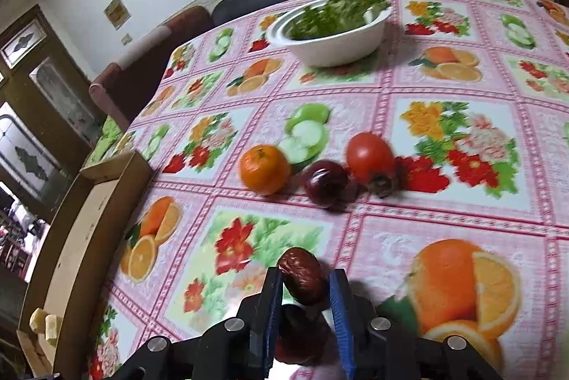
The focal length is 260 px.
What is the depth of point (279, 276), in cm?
11.1
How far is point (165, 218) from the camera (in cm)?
21.4
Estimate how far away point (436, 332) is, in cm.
9.9
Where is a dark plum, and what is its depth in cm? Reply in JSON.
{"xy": [296, 334], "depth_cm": 10.2}
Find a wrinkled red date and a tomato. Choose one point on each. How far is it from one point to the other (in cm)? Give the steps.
Wrinkled red date: at (302, 275), depth ≈ 12.0 cm
Tomato: at (371, 162), depth ≈ 13.6 cm
Gap across the image ≈ 6.8 cm
Depth gap = 13.6 - 12.0 = 1.6 cm
Distance = sqrt(gap across the image^2 + depth gap^2) = sqrt(6.8^2 + 1.6^2) = 7.0 cm
